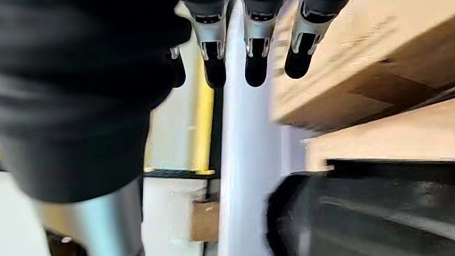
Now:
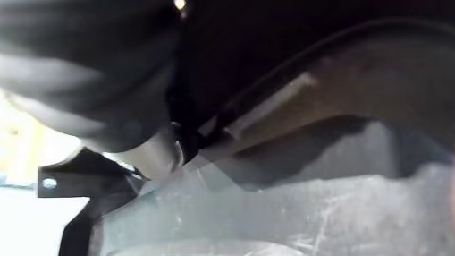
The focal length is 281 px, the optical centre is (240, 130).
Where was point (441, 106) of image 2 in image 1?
out of view
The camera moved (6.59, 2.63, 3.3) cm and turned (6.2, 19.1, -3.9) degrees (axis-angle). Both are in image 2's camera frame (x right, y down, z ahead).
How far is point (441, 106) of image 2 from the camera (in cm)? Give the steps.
Same point in image 1: out of view, so can't triangulate
Depth: about 8.5 cm
